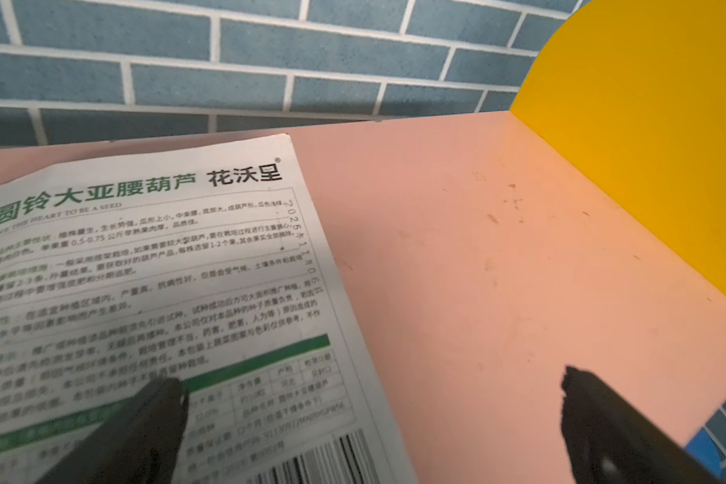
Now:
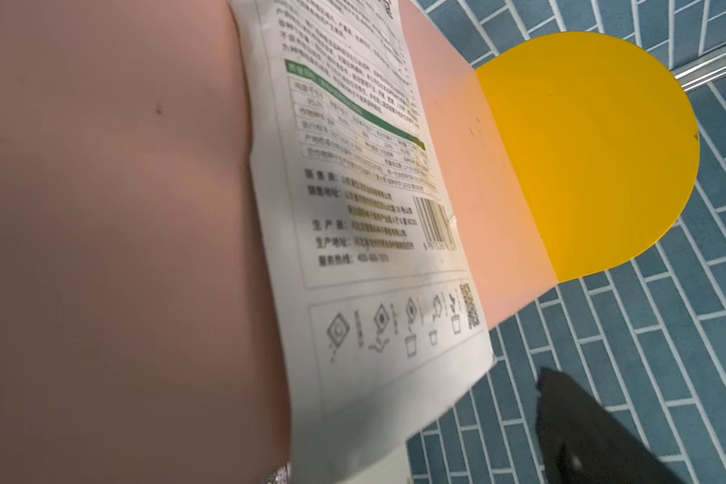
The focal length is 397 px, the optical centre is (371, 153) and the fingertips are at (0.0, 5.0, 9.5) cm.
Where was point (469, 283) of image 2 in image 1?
out of view
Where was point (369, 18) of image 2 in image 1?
[208, 229]
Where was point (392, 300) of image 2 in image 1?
out of view
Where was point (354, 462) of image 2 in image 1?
out of view
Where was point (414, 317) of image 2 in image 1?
out of view
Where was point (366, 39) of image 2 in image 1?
[190, 270]
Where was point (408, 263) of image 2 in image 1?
out of view
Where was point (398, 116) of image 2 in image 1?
[254, 336]
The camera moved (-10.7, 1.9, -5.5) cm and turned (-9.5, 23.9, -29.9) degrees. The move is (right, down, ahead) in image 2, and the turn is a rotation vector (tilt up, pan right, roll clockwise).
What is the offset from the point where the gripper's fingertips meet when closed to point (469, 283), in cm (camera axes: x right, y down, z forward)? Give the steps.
Same point in image 1: out of view, so can't triangulate
Depth by eye ≈ 16.2 cm
Right of the camera ≈ 4.0 cm
Down from the camera ≈ 4.9 cm
From the fingertips = (right, down, depth) − fingertips = (4.0, 4.9, 16.2) − (0.0, 5.0, 9.5) = (4.0, -0.1, 6.7) cm
If I closed now, would that point be between the fingertips? no
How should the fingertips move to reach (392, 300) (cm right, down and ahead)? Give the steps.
Same point in image 1: out of view, so can't triangulate
Depth by eye ≈ 10.6 cm
Right of the camera ≈ 0.6 cm
Down from the camera ≈ 3.7 cm
From the fingertips = (right, down, depth) − fingertips = (0.6, 3.7, 10.6) − (0.0, 5.0, 9.5) = (0.6, -1.3, 1.1) cm
If I closed now, would that point be between the fingertips? no
